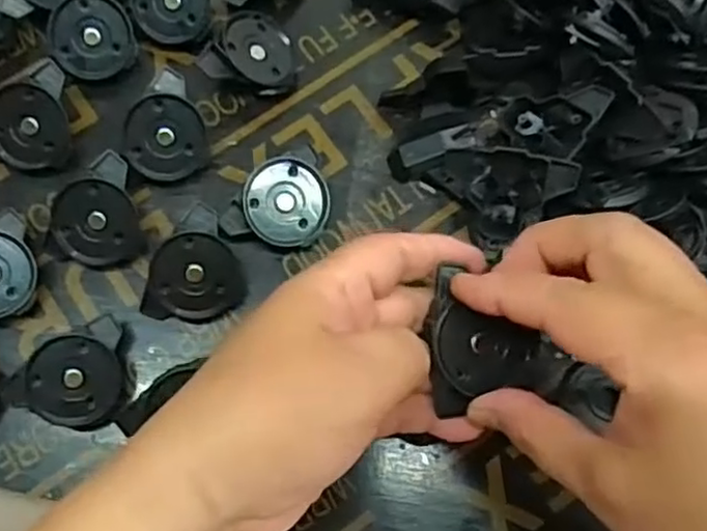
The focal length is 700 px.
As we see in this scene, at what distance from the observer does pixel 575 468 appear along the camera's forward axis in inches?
9.20

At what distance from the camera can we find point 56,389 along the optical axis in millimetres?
309

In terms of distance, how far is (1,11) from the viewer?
365 mm

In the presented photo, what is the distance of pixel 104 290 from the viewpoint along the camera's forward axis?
34.5cm

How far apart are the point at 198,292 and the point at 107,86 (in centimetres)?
13.3

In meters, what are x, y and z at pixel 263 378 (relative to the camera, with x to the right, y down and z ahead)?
(-0.027, 0.034, 0.209)

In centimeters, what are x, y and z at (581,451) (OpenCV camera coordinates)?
(7.3, 6.1, 23.3)

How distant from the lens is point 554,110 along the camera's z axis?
14.32 inches

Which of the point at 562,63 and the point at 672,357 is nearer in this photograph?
the point at 672,357

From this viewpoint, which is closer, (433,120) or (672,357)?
(672,357)

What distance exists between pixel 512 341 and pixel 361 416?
9.0 centimetres

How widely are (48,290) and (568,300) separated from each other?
0.247 meters

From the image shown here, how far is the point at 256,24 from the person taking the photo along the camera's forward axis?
0.367 metres

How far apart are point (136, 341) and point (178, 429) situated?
0.149m

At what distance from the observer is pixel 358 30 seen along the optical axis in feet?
1.291

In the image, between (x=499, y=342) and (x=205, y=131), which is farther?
(x=205, y=131)

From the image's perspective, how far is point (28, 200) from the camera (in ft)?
1.140

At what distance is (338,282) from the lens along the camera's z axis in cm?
24.5

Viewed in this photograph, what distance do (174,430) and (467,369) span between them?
0.403ft

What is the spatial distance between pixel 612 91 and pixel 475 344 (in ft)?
0.497

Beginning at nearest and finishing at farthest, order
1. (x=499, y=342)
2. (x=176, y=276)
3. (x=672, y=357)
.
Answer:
(x=672, y=357) < (x=499, y=342) < (x=176, y=276)

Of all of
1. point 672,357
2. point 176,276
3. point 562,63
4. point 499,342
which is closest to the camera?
point 672,357

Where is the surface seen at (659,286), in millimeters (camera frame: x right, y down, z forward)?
(95, 7, 229)
